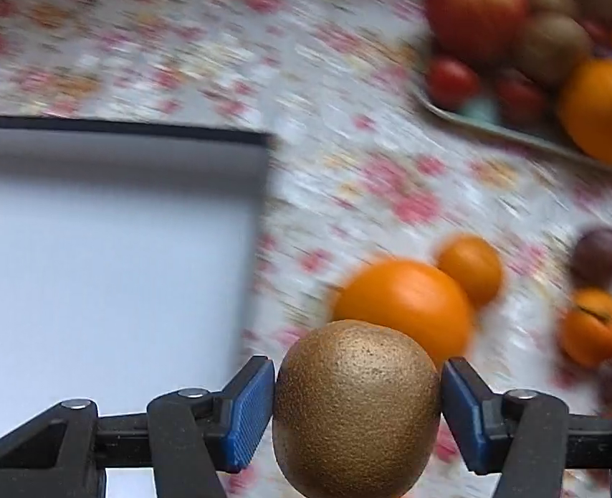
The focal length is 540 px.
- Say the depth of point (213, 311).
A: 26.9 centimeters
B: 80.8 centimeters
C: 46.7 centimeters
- A
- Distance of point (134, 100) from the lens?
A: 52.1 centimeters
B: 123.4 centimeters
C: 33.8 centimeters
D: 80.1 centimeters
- C
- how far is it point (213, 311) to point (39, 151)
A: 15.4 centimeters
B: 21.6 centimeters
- A
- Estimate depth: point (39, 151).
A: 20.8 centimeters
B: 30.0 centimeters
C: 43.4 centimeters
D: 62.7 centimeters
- B
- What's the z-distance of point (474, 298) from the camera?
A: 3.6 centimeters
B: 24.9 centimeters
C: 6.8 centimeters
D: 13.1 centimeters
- B
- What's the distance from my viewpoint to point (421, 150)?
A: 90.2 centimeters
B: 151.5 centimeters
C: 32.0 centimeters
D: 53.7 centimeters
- C
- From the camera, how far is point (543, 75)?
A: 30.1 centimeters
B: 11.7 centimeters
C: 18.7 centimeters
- A
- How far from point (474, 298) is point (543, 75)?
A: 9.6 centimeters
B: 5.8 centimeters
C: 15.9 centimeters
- C
